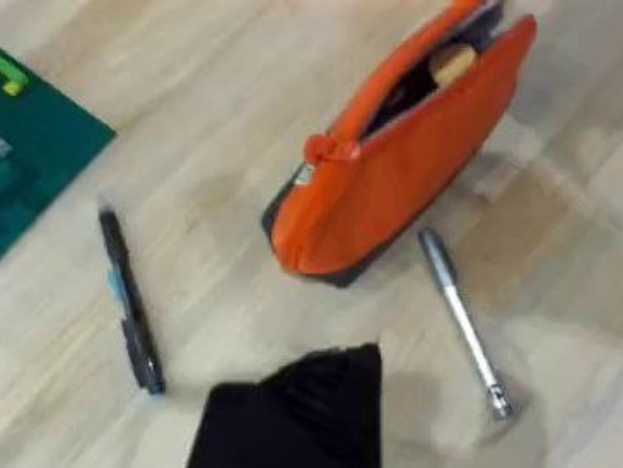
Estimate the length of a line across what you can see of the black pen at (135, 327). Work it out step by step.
Actual span ≈ 13.1 cm
Edge pixels: (100, 208), (155, 394)
Span in the image = √((155 - 100)² + (394 - 208)²) = 194 px
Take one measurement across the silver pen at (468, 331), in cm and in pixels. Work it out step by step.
Actual span ≈ 14.0 cm
Edge pixels: (425, 229), (504, 417)
Span in the image = √((504 - 425)² + (417 - 229)²) = 204 px
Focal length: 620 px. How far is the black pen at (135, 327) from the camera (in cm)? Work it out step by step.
Depth = focal length × actual span / span in the image = 620 × 13.1 / 194 = 41.9 cm
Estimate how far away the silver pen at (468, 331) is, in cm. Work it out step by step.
Depth = focal length × actual span / span in the image = 620 × 14.0 / 204 = 42.5 cm
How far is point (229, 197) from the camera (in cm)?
43.5
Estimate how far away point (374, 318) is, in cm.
43.0
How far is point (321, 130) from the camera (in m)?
0.452
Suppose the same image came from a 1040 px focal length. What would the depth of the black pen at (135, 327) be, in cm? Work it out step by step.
Depth = focal length × actual span / span in the image = 1040 × 13.1 / 194 = 70.2 cm
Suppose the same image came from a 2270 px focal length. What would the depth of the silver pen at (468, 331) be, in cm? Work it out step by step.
Depth = focal length × actual span / span in the image = 2270 × 14.0 / 204 = 155.8 cm
